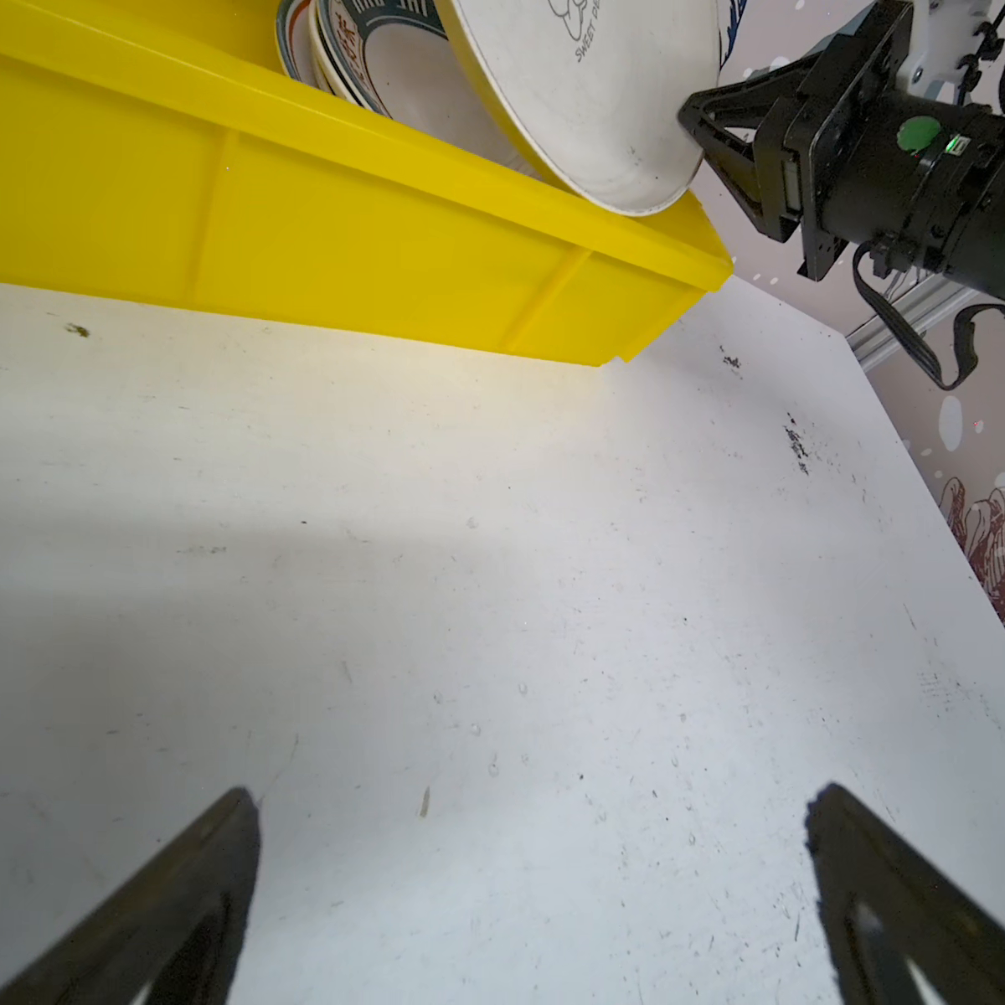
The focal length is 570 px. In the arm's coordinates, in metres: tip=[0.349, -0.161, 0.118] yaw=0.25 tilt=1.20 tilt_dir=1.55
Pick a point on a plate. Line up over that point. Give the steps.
Plate: pixel (588, 71)
Where the gripper would land: (326, 875)
Gap right in the picture ≈ 0.022 m
Gap up in the picture ≈ 0.291 m
Picture right, in the arm's axes = (cos(yaw), sin(yaw)) = (cos(0.25), sin(0.25)) = (0.969, 0.247)
Picture up, in the arm's axes = (-sin(yaw), cos(yaw)) = (-0.247, 0.969)
Move = gap right × picture right + gap up × picture up = 0.022 × (0.969, 0.247) + 0.291 × (-0.247, 0.969) = (-0.051, 0.287) m
Goal = tip + move = (0.349, -0.161) + (-0.051, 0.287) = (0.298, 0.126) m
Distance to move = √((-0.051)² + 0.287²) = 0.291 m
Already lined up (within 0.02 m)? 0.291 ≥ 0.02, so no
